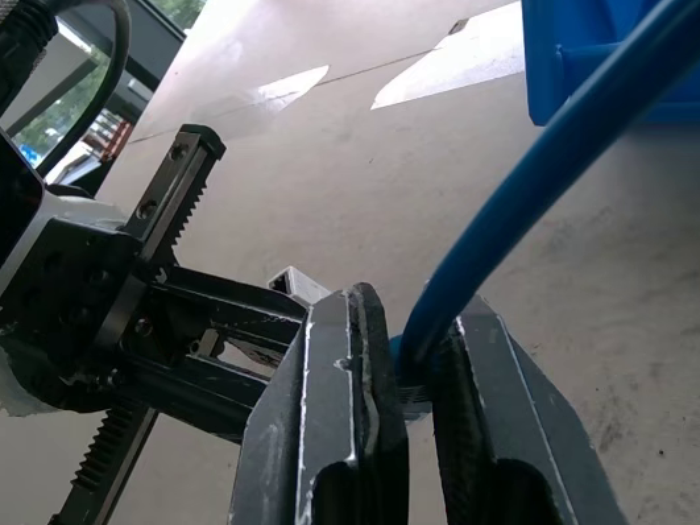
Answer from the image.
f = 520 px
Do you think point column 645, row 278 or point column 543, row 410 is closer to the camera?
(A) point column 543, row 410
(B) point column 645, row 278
(A) point column 543, row 410

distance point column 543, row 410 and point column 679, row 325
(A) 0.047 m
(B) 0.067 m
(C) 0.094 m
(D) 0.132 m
(D) 0.132 m

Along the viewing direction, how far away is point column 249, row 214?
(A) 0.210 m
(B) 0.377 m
(B) 0.377 m

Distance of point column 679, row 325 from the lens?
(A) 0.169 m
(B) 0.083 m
(A) 0.169 m

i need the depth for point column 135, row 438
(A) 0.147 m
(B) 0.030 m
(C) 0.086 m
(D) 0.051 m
(A) 0.147 m

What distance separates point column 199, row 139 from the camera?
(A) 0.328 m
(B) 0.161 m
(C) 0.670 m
(B) 0.161 m

